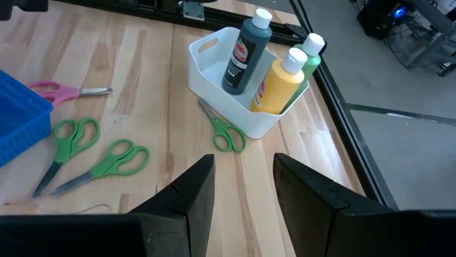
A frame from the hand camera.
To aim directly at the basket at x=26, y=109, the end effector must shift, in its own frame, down.
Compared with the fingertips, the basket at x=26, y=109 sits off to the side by 11.0 inches to the left.
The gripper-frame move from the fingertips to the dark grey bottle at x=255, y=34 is 1.4 inches to the right, 2.6 inches up and 11.4 inches forward.
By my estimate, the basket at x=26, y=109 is 12.2 inches from the camera.
